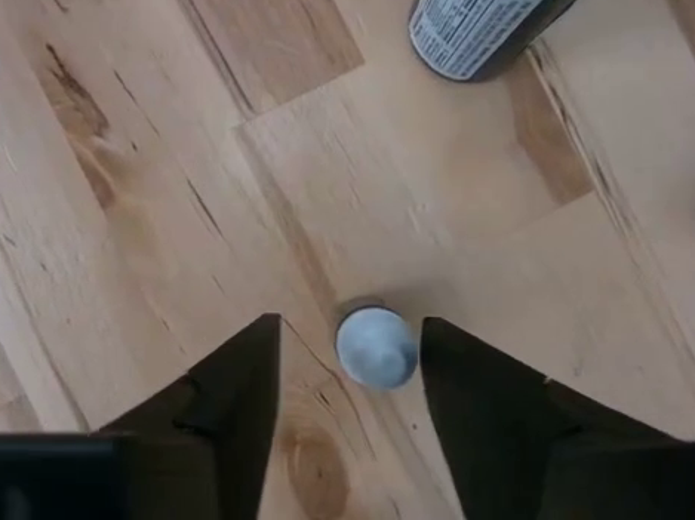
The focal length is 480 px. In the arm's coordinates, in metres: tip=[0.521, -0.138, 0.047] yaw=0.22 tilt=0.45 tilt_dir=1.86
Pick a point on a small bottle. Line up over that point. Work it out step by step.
Small bottle: pixel (374, 347)
Going straight down, the gripper lands at: (360, 341)
Error right in the image ≈ 0.002 m
Error up in the image ≈ 0.000 m
Image right, in the arm's axes = (cos(yaw), sin(yaw)) = (cos(0.22), sin(0.22)) = (0.976, 0.218)
Image up, in the arm's axes = (-sin(yaw), cos(yaw)) = (-0.218, 0.976)
Move = error right · image right + error up · image up = 0.002 · (0.976, 0.218) + 0.000 · (-0.218, 0.976) = (0.002, 0.000) m
Target = tip + move = (0.521, -0.138) + (0.002, 0.000) = (0.523, -0.138) m
Distance to move = √(0.002² + 0.000²) = 0.002 m
Lined up already (within 0.02 m)? 0.002 < 0.02, so yes
